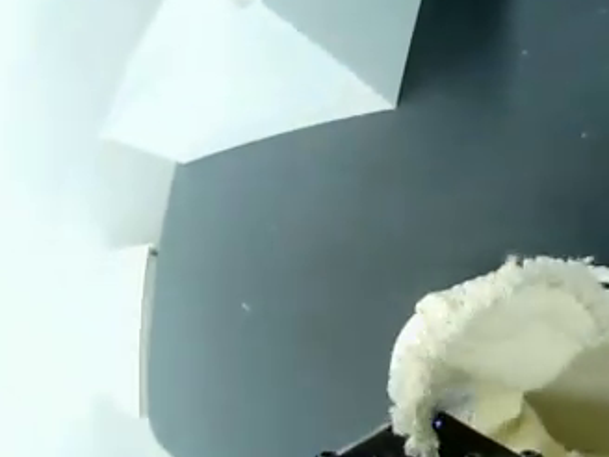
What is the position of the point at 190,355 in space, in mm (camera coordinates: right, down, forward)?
(-142, 141, 437)

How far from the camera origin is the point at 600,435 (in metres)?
0.112

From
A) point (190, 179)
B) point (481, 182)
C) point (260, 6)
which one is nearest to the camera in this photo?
point (260, 6)

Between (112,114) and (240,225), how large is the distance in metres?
0.254

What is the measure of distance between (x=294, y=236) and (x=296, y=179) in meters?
0.054

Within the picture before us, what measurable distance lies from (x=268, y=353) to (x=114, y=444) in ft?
4.089

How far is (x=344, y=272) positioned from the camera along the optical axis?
0.288 m

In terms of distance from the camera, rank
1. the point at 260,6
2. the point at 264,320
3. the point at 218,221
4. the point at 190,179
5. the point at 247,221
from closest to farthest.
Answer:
the point at 260,6, the point at 264,320, the point at 247,221, the point at 218,221, the point at 190,179

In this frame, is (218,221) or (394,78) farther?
(218,221)

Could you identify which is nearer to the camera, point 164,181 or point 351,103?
point 351,103

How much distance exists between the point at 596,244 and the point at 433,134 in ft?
0.448

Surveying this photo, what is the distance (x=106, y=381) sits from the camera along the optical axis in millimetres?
1177

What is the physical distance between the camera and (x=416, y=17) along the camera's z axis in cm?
30.8

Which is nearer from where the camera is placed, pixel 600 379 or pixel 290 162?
pixel 600 379

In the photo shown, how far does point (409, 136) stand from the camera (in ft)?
0.906

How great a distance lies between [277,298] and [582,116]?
0.893 feet

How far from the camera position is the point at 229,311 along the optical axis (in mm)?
389

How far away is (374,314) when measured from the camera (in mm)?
259

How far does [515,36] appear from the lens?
23.3cm

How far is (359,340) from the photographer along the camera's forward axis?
263 mm

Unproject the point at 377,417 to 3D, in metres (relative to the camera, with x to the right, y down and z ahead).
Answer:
(0.044, 0.125, 0.237)

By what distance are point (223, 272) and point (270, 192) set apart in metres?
0.099

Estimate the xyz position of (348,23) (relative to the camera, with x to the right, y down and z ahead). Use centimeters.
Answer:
(2.0, -14.3, 24.7)
